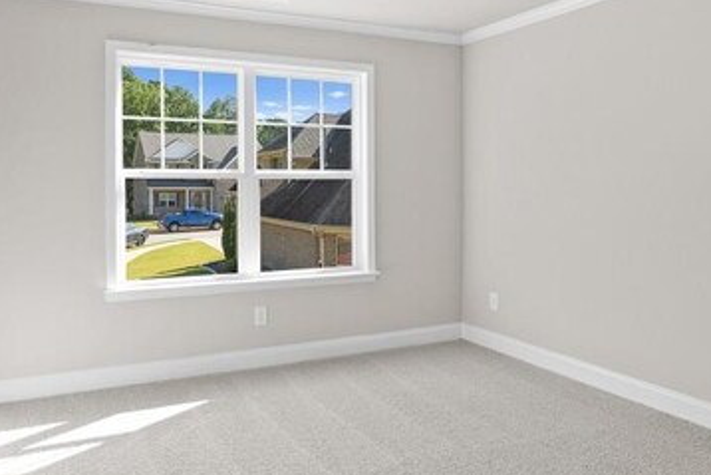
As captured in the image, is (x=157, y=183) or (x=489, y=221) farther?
(x=489, y=221)

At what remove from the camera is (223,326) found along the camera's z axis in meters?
4.29

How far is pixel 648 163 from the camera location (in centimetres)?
377

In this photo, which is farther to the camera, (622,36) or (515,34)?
(515,34)

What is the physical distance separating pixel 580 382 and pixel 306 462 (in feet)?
6.81

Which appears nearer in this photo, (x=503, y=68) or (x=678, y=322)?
(x=678, y=322)

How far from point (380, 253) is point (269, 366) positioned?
1197 mm

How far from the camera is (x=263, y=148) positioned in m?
4.49

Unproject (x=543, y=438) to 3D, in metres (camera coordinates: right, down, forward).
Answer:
(0.93, 1.00, 3.37)

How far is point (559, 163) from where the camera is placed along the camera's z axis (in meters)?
4.34

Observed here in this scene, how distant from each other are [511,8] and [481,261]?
6.18ft

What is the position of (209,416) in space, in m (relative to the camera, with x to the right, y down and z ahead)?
(-0.81, 0.98, 3.49)

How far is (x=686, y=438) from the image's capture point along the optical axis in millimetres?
3417

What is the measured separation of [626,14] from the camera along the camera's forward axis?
3.81 m

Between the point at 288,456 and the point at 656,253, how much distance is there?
7.65ft

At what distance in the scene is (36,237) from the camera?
363 cm

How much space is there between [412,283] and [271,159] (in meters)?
1.48

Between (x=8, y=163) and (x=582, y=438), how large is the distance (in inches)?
137

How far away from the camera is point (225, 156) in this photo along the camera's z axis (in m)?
4.33

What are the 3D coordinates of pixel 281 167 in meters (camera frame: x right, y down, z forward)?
(-0.55, -0.51, 4.56)

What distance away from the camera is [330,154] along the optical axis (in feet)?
15.8
